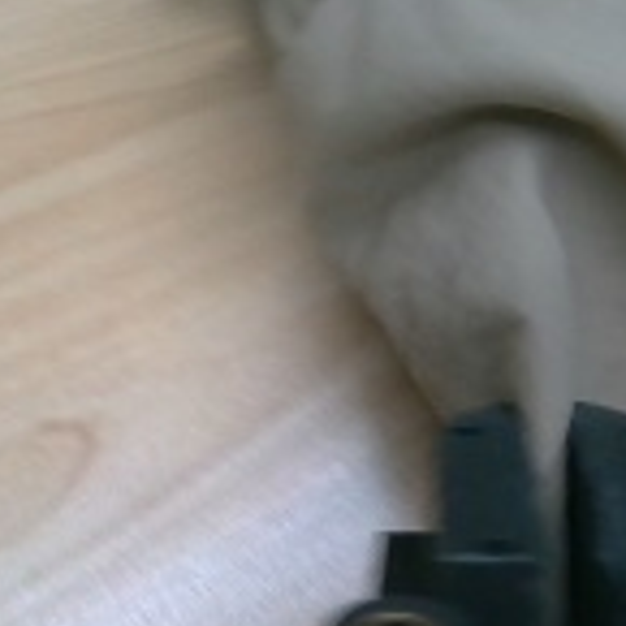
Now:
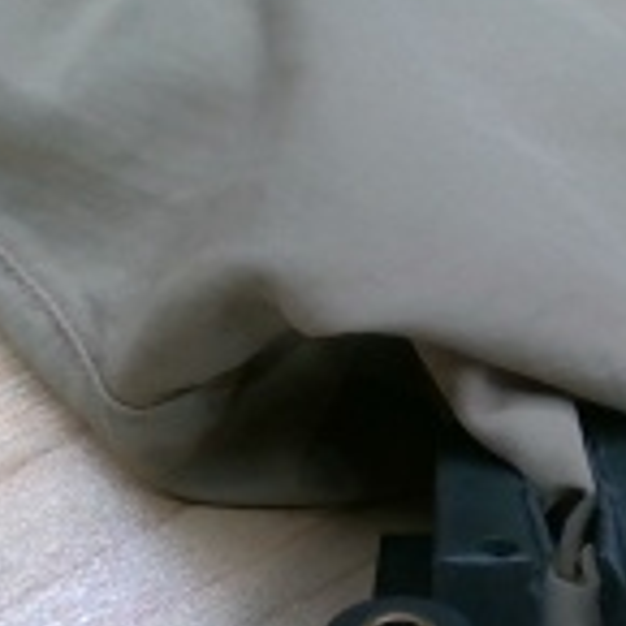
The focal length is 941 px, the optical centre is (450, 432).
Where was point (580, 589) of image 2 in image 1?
moved
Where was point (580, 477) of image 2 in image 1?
moved
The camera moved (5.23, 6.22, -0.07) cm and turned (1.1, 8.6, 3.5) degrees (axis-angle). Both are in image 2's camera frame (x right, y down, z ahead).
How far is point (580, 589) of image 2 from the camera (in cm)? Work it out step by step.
Match in image 1: it moved, so can't triangulate
Depth by eye ≈ 8.8 cm
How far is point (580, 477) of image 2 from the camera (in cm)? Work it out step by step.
Match in image 1: it moved, so can't triangulate
Depth by eye ≈ 9.1 cm
